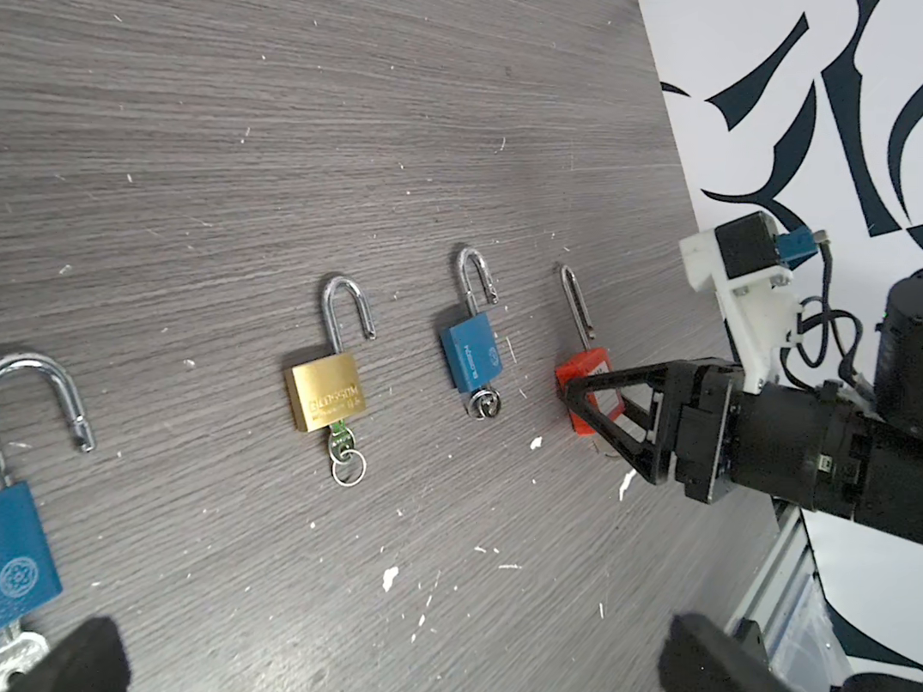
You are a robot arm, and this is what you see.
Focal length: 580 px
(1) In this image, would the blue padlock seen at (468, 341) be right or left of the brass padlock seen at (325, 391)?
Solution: right
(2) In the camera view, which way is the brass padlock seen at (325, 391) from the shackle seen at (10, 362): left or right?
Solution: right
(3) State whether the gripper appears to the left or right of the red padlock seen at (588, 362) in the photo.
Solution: left
